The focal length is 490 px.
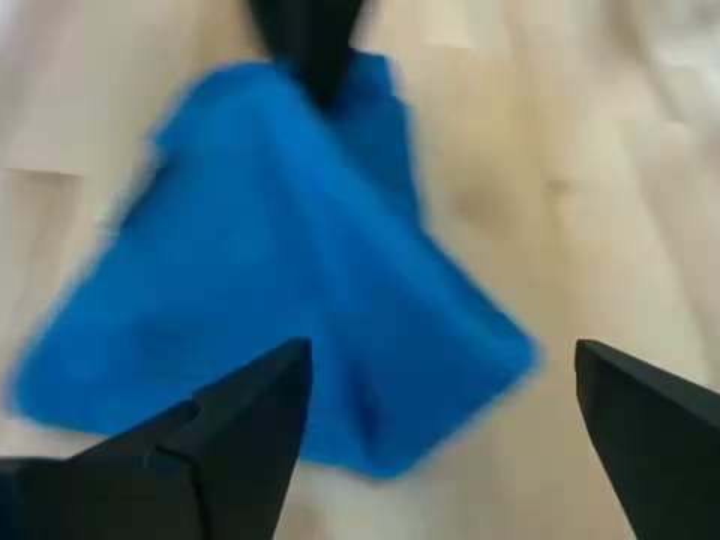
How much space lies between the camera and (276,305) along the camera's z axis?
0.471 ft

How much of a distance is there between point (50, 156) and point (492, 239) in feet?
0.512

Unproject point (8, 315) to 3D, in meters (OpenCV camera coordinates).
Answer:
(-0.098, 0.013, 0.143)

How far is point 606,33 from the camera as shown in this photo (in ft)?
0.851

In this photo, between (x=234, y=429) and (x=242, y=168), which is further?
(x=242, y=168)

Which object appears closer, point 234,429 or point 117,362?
point 234,429

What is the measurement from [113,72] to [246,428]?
174 millimetres

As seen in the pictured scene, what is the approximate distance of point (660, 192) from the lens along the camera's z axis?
0.671 ft

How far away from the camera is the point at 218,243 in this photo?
15.6 cm

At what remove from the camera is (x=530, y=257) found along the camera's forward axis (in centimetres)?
17.8

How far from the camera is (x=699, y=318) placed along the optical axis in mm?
175

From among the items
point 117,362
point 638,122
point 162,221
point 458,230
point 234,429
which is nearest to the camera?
point 234,429

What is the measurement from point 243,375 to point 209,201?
90 mm

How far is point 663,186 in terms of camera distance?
20.7cm

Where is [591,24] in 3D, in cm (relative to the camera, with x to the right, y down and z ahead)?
(13.0, -13.8, 26.1)

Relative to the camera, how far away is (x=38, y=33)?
0.198 m

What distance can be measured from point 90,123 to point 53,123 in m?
0.012

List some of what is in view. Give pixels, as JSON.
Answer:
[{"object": "cloth", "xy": [291, 257]}]
